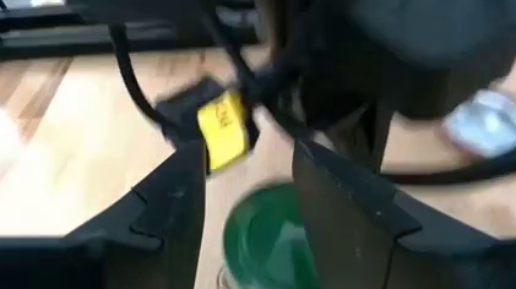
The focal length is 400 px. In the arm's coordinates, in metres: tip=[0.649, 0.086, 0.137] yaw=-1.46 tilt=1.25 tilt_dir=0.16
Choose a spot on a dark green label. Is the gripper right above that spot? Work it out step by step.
Dark green label: at (273, 244)
Spot straight below the gripper: (257, 217)
Gap right in the image ≈ 0.004 m
Gap up in the image ≈ -0.009 m
Image right, in the arm's axes = (cos(yaw), sin(yaw)) = (cos(-1.46), sin(-1.46)) = (0.111, -0.994)
Image up, in the arm's axes = (-sin(yaw), cos(yaw)) = (0.994, 0.111)
Move = gap right × image right + gap up × image up = 0.004 × (0.111, -0.994) + (-0.009) × (0.994, 0.111) = (-0.009, -0.005) m
Goal = tip + move = (0.649, 0.086) + (-0.009, -0.005) = (0.640, 0.081) m
Length of the move = √((-0.009)² + (-0.005)²) = 0.010 m
Lined up (within 0.02 m)? 0.010 < 0.02, so yes
